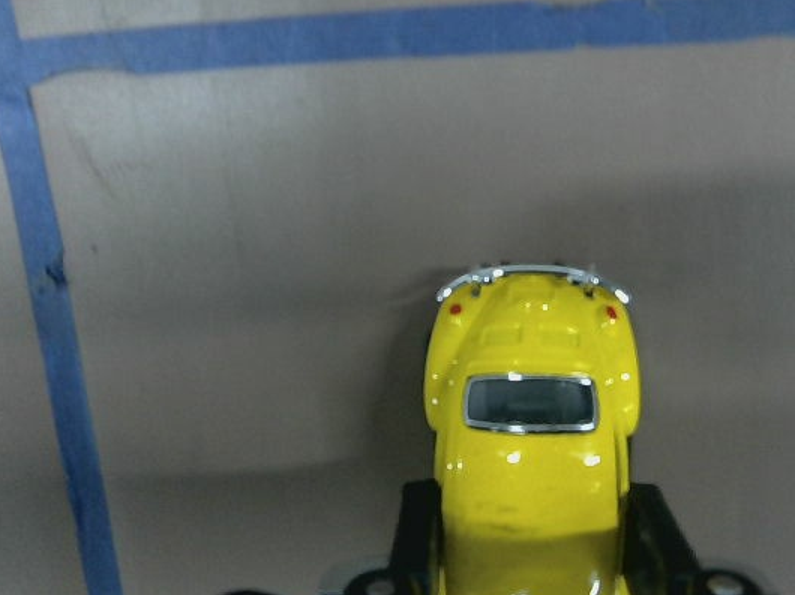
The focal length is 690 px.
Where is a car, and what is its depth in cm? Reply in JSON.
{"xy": [533, 439], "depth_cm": 13.1}
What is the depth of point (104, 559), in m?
0.189
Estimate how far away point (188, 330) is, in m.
0.173
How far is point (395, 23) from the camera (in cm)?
15.3
